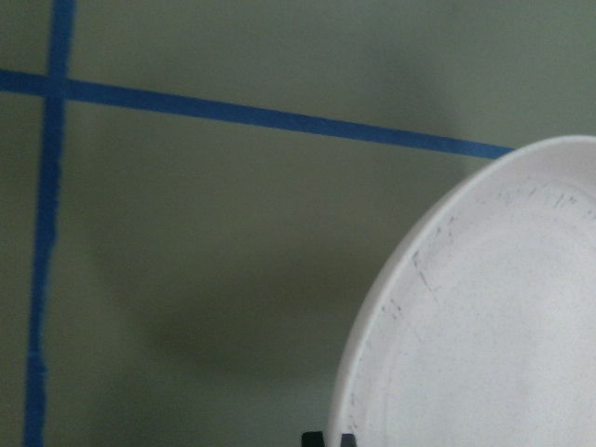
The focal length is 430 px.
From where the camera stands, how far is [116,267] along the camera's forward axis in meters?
0.227

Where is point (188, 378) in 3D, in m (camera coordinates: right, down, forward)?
(-0.064, 0.089, 0.252)

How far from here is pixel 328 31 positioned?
24.4 cm

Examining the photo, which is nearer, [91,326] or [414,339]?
[414,339]

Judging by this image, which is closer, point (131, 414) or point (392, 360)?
point (392, 360)

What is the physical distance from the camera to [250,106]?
0.777 ft

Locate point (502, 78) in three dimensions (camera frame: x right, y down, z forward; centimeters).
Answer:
(13.9, -10.0, 29.5)

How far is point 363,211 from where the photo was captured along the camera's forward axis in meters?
0.274

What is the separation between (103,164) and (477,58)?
239mm

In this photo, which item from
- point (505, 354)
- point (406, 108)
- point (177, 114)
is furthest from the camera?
point (406, 108)

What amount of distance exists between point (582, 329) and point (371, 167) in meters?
0.143

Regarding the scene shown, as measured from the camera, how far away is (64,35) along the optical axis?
0.200 metres

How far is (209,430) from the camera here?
26.2 centimetres

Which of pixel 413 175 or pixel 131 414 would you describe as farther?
pixel 413 175

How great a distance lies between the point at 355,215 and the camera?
0.893 feet

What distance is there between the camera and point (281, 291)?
264 mm

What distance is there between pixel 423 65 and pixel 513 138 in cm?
9.2

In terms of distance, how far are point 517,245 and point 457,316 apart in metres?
0.045

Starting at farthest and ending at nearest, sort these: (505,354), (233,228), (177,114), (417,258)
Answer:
(233,228), (177,114), (505,354), (417,258)

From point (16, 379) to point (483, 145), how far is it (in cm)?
31.2

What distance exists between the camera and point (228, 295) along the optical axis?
252 mm

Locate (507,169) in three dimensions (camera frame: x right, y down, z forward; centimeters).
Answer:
(8.4, -2.3, 17.4)

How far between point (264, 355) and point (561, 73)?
11.36 inches
